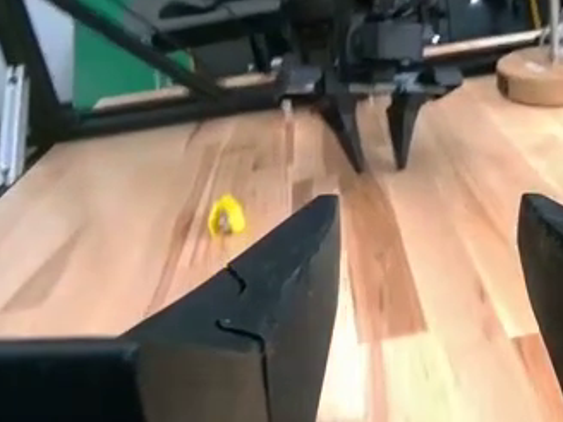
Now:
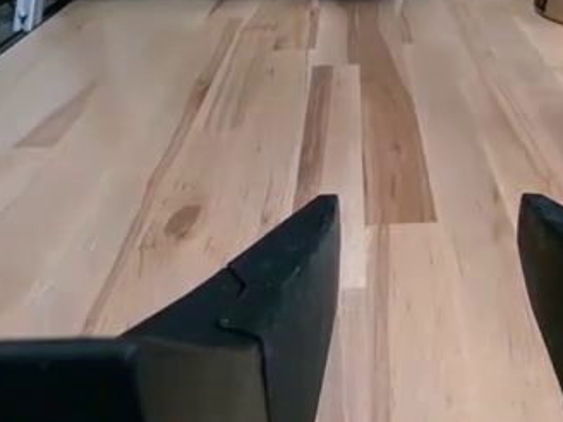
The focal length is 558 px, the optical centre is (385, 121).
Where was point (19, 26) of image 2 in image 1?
[1, 180]
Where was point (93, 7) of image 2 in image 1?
[74, 149]
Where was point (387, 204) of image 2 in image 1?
[377, 319]
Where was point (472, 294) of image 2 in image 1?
[471, 404]
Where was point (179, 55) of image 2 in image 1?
[161, 189]
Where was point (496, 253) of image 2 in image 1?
[490, 355]
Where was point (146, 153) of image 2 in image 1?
[135, 298]
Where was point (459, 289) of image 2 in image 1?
[456, 400]
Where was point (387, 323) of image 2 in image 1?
out of view
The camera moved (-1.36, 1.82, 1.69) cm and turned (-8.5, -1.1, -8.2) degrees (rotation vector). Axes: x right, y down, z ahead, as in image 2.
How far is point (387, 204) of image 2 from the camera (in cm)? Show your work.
Match in image 1: (377, 319)
Lens distortion: small
Without the rotation = (377, 319) rotated by (8.5, 1.1, 8.2) degrees = (367, 228)
Disparity in y = 228 - 204 = 24 px
Pixels from centre = 228 - 121 = 107 px
Depth = (focal length * move down - pixels from centre * move ahead) / disparity = (558 * 1.82 - 107 * 1.69) / 24 = (1015.56 - 180.83) / 24 = 834.73 / 24 = 34.8 cm
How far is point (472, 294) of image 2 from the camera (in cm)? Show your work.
Match in image 1: (471, 404)
Lens distortion: small
Without the rotation = (471, 404) rotated by (8.5, 1.1, 8.2) degrees = (443, 317)
Disparity in x = 443 - 472 = -29 px
Pixels from centre = 443 - 385 = 58 px
Depth = (focal length * move right - pixels from centre * move ahead) / disparity = (558 * (-1.36) - 58 * 1.69) / (-29) = (-758.88 - 98.02) / (-29) = -856.9 / (-29) = 29.5 cm
